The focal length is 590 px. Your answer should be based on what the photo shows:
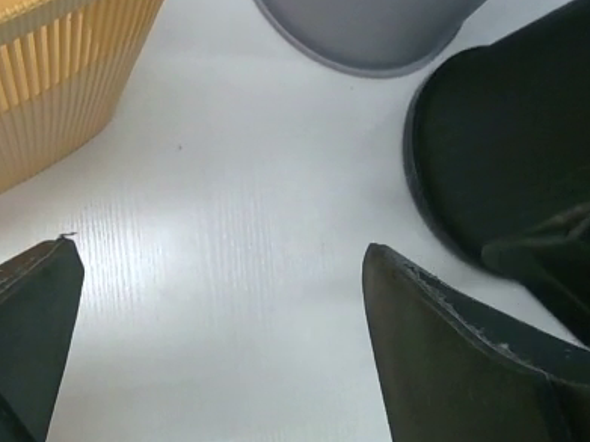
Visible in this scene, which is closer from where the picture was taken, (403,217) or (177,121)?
(177,121)

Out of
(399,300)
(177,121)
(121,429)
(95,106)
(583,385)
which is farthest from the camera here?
(177,121)

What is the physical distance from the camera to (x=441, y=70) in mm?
576

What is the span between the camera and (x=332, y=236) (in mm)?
527

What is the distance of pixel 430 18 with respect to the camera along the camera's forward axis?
0.486 m

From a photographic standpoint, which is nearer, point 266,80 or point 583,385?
point 583,385

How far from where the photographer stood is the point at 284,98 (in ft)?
1.747

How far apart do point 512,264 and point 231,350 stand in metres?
0.238

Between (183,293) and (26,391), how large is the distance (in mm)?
366

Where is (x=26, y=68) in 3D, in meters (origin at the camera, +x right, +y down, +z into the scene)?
(-0.111, -0.063, 0.231)

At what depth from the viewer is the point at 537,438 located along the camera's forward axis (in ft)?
0.214

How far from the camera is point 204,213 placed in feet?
1.607

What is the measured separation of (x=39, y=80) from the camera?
25.2 centimetres

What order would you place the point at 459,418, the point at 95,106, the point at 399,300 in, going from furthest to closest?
the point at 95,106
the point at 399,300
the point at 459,418

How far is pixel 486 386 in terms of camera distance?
0.256 ft

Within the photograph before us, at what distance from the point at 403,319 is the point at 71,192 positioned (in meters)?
0.397

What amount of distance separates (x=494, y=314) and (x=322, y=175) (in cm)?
43.7

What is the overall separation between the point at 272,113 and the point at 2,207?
240 mm

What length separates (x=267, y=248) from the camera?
1.655 feet

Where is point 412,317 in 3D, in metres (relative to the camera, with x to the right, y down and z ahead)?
(0.021, 0.017, 0.108)

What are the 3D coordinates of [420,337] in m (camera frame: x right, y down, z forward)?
(0.021, 0.020, 0.104)

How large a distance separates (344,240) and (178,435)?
0.212 metres

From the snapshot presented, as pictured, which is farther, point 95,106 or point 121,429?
point 121,429
